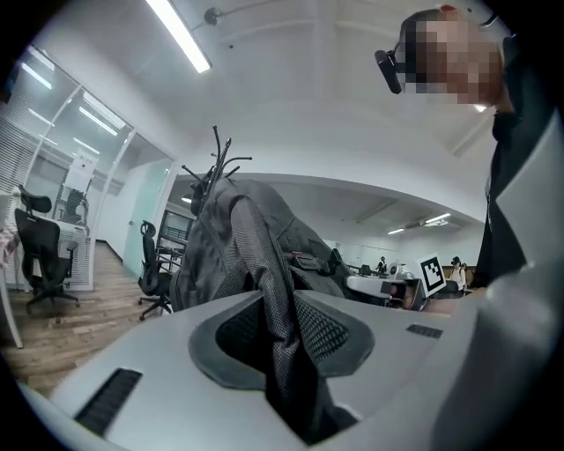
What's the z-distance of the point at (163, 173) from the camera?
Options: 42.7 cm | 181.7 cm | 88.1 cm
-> 181.7 cm
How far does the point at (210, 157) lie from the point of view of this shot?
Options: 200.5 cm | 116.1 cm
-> 200.5 cm
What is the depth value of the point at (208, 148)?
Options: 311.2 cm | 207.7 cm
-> 207.7 cm
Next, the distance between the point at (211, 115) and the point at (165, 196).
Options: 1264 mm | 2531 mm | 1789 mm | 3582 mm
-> 1789 mm
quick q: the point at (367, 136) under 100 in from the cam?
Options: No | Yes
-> Yes
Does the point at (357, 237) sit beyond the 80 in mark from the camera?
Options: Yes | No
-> Yes
